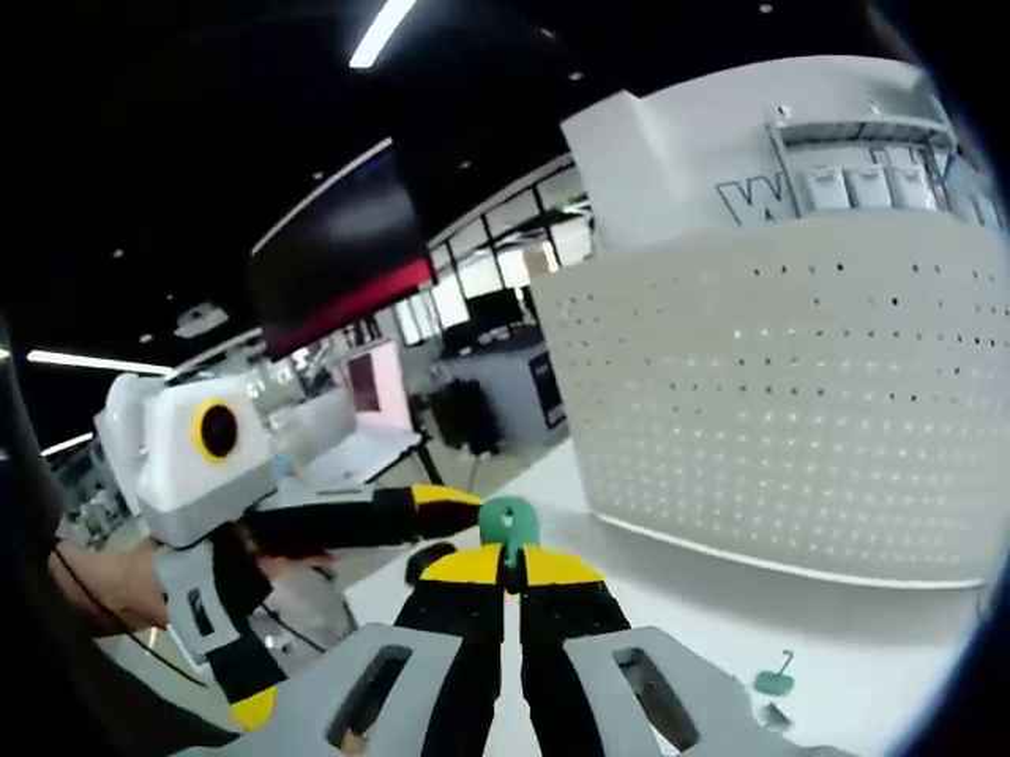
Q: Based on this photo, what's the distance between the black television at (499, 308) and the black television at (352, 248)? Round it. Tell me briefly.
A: It comes to 251 centimetres.
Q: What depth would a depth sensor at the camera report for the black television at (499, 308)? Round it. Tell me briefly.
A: I'd estimate 307 centimetres.
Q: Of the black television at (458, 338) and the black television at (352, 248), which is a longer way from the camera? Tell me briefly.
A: The farther one is the black television at (458, 338).
